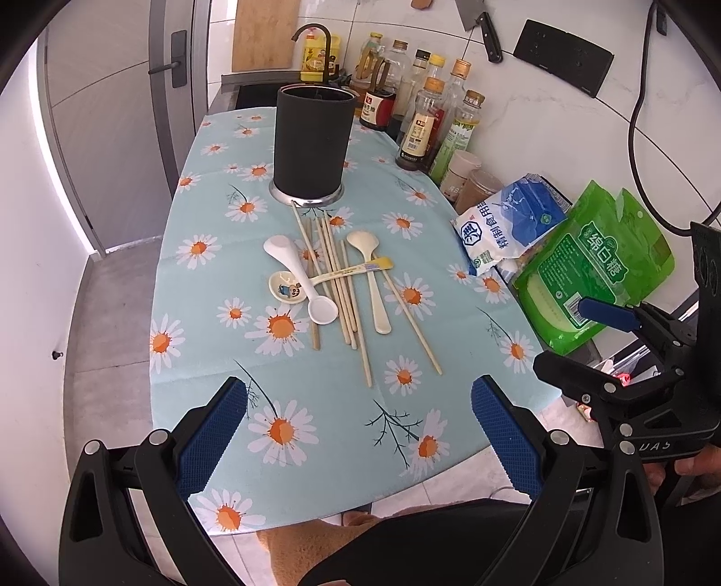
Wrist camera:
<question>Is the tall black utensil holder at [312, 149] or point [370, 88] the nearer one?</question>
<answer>the tall black utensil holder at [312, 149]</answer>
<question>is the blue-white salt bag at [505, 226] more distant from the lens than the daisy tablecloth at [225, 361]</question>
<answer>yes</answer>
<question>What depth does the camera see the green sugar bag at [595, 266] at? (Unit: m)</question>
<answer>0.257m</answer>
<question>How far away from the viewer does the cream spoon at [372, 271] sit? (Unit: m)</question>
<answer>0.335m</answer>
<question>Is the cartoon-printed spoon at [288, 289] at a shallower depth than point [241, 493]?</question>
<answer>no</answer>
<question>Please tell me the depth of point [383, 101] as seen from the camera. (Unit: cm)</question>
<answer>55.0cm</answer>
